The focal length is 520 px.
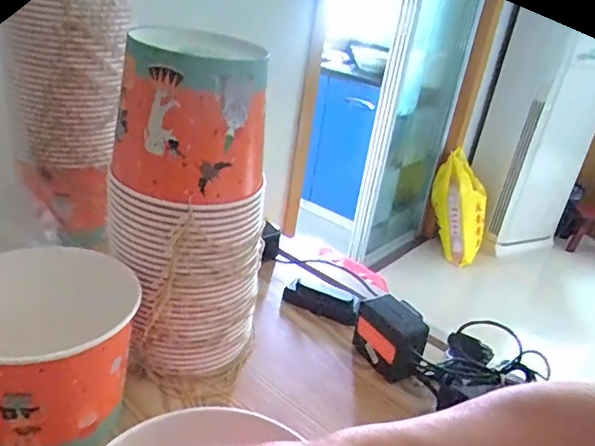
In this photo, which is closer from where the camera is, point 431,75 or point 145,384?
point 145,384

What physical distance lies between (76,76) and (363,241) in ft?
6.994

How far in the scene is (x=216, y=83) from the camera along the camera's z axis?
0.448 metres

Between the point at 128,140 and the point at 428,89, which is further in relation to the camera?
the point at 428,89

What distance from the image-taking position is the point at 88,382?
1.388ft

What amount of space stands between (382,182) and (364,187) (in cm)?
12.9

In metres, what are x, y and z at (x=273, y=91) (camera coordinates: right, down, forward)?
(-0.071, -0.385, 1.510)

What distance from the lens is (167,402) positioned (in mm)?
534

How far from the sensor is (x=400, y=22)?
2.196 m

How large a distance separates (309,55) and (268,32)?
0.124 meters

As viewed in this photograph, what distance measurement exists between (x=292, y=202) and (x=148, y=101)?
1292mm

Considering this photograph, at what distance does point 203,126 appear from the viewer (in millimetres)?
461

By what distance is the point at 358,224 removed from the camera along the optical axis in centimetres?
267.0

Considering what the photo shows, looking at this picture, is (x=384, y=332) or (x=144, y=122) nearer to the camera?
(x=144, y=122)

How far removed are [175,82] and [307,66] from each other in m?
1.033

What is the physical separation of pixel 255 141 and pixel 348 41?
2.344m

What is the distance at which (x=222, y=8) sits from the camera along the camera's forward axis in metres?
1.393

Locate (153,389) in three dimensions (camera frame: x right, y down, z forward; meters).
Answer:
(-0.152, 0.176, 0.547)

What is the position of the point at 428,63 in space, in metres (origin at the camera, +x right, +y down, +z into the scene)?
(0.637, -0.774, 2.510)

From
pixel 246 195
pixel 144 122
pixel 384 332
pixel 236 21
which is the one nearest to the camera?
pixel 144 122

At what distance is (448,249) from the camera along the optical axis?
2.662 m

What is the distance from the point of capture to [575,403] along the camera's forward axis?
304 millimetres

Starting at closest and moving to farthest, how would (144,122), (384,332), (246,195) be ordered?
1. (144,122)
2. (246,195)
3. (384,332)
